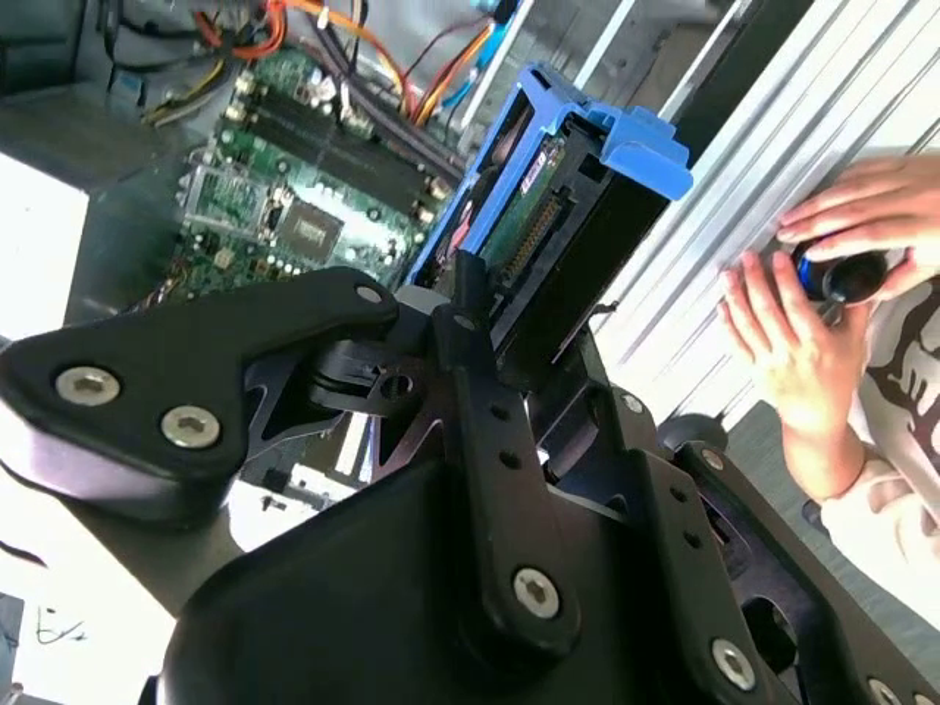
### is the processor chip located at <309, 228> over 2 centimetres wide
yes

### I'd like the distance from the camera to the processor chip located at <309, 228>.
45.2 centimetres

